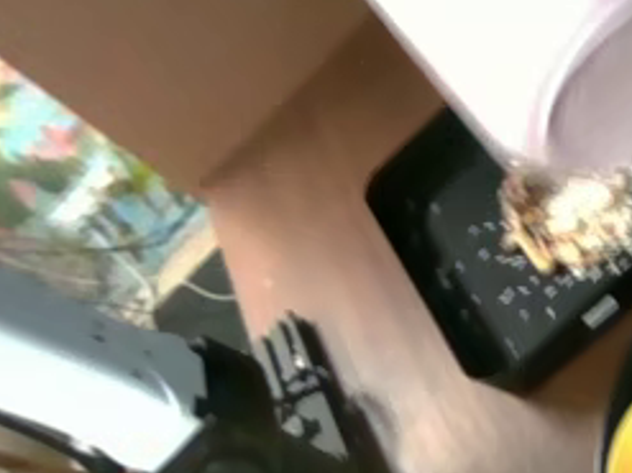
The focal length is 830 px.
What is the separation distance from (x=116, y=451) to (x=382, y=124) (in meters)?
0.46

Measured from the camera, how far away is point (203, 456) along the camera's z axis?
0.48 m

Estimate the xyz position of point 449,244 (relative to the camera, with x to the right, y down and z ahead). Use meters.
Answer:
(0.107, 0.006, 0.654)

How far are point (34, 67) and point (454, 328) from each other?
54.4cm

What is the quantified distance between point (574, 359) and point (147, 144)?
608 mm

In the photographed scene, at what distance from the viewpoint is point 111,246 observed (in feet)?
9.00

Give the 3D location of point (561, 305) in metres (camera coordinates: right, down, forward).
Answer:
(0.167, 0.047, 0.544)

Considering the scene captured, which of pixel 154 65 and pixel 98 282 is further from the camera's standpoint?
pixel 98 282

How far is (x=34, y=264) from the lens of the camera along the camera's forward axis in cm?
262.8

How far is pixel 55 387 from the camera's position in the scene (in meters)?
0.44

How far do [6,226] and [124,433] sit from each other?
94.85 inches

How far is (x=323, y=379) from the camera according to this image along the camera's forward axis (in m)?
0.65

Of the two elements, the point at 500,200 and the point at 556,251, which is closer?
the point at 556,251

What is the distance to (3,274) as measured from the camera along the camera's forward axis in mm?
441

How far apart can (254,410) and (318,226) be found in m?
0.33

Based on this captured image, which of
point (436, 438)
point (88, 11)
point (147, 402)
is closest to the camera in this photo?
point (147, 402)

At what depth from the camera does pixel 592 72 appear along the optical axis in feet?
0.43

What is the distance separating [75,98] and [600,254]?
0.60 metres

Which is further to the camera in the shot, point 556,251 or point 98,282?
point 98,282

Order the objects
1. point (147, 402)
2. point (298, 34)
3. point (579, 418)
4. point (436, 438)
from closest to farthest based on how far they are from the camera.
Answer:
point (147, 402)
point (579, 418)
point (436, 438)
point (298, 34)

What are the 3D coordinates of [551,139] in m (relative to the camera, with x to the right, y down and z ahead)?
(0.041, -0.017, 0.139)

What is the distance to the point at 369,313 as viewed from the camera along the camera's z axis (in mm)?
684

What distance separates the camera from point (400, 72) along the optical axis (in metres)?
0.86
